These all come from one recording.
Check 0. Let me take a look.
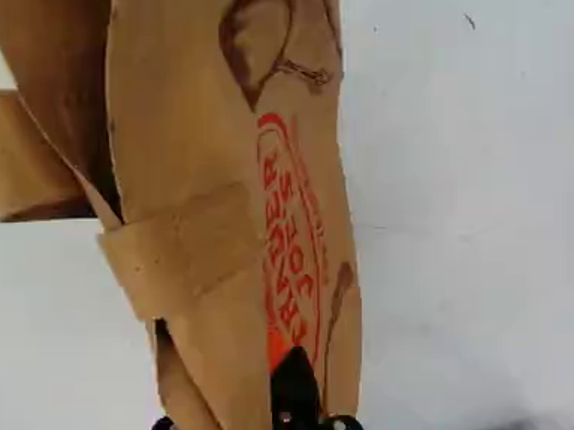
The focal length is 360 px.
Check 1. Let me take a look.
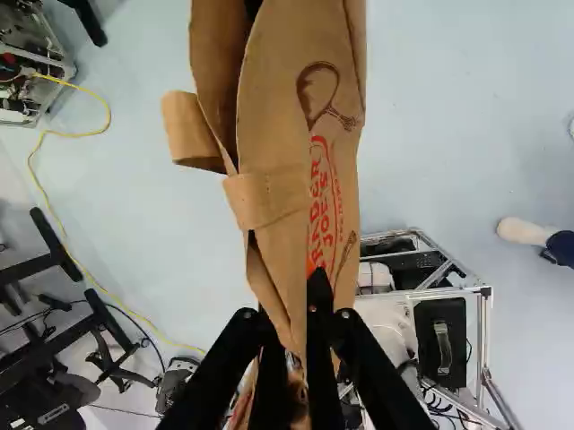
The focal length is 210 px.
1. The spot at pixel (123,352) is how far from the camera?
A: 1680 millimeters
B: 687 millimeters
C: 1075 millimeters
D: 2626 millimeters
A
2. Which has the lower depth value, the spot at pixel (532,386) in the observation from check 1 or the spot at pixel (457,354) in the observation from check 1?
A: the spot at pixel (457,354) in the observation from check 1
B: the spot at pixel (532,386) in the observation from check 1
A
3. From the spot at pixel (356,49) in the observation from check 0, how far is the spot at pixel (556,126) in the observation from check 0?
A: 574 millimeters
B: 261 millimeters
B
